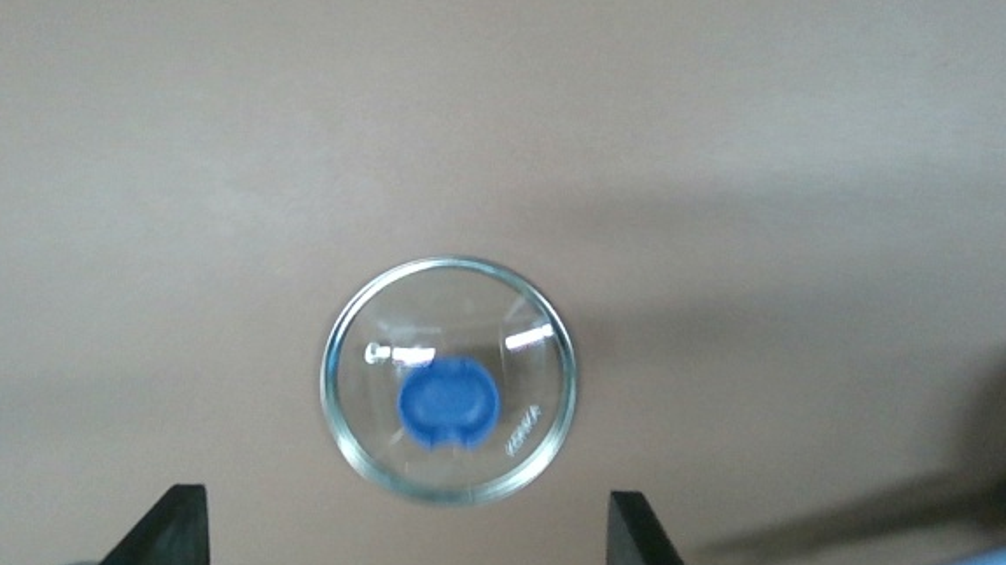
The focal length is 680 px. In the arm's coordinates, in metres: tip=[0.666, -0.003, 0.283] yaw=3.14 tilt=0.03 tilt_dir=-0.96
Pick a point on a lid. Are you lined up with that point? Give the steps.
Lid: pixel (448, 366)
Spot straight below the gripper: (446, 340)
Gap right in the picture ≈ 0.003 m
Gap up in the picture ≈ -0.008 m
Picture right, in the arm's axes = (cos(yaw), sin(yaw)) = (cos(3.14), sin(3.14)) = (-1.000, 0.002)
Picture up, in the arm's axes = (-sin(yaw), cos(yaw)) = (-0.002, -1.000)
Move = gap right × picture right + gap up × picture up = 0.003 × (-1.000, 0.002) + (-0.008) × (-0.002, -1.000) = (-0.003, 0.008) m
Goal = tip + move = (0.666, -0.003) + (-0.003, 0.008) = (0.663, 0.005) m
Length of the move = √((-0.003)² + 0.008²) = 0.009 m
Lined up (within 0.02 m)? 0.009 < 0.02, so yes
